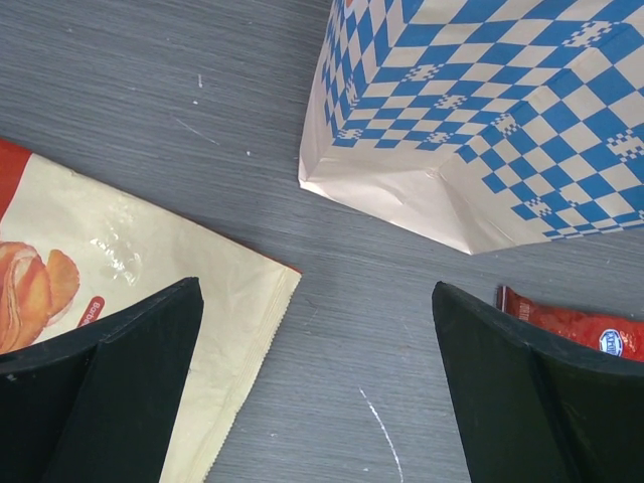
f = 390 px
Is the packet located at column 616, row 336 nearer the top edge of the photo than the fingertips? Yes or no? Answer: No.
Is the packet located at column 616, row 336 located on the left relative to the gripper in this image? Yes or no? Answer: No.
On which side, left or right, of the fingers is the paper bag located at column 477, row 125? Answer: Right.
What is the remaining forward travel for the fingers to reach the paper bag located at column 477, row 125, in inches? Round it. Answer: 3 in.
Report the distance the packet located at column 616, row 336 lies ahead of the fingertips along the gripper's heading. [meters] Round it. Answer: 0.05 m.
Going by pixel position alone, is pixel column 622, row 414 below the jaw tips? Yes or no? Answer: Yes.
